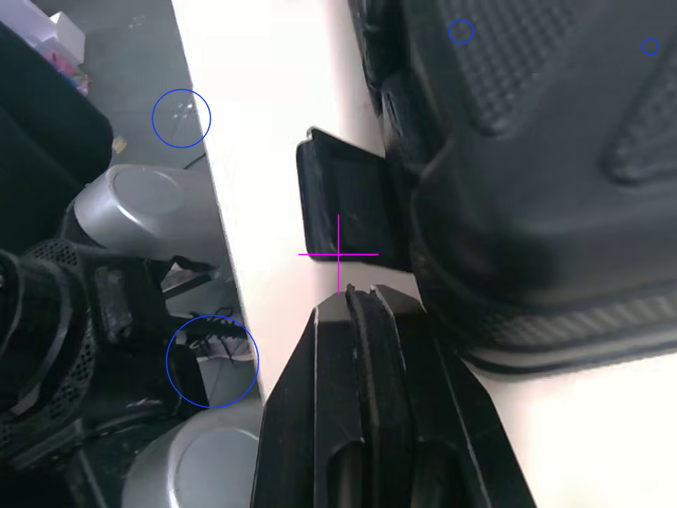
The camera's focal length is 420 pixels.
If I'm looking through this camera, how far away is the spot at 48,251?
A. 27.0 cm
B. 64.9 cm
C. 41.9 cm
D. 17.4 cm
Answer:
A
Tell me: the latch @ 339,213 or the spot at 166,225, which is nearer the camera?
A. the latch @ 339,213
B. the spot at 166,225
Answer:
A
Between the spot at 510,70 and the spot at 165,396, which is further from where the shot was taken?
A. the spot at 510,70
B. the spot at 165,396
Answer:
B
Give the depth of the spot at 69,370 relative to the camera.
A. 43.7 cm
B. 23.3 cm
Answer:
B
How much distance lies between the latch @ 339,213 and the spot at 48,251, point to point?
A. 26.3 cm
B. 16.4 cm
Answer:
A
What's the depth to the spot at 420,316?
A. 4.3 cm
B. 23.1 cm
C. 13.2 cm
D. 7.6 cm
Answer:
D
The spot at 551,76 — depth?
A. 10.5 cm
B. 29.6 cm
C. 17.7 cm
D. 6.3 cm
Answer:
D
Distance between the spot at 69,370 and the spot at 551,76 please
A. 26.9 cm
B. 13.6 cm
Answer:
A
